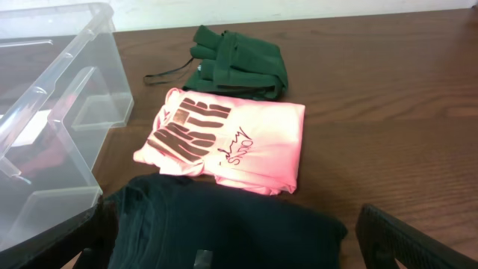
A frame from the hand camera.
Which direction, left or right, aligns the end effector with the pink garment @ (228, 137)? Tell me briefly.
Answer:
Left, as far as I can tell.
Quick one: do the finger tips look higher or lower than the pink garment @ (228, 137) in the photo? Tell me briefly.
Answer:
The finger tips are lower in the photo.
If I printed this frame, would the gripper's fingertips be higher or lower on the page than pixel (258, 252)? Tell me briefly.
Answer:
In the frame, the gripper's fingertips appear higher than pixel (258, 252).
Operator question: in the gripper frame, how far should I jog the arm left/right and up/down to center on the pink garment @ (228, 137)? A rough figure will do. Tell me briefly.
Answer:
It's 1cm left and 4cm down in the gripper's frame.
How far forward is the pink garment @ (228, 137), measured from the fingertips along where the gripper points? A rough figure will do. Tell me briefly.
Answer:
Roughly 17cm ahead of the tips.
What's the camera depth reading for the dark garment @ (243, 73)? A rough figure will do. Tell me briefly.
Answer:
Somewhere near 31cm.
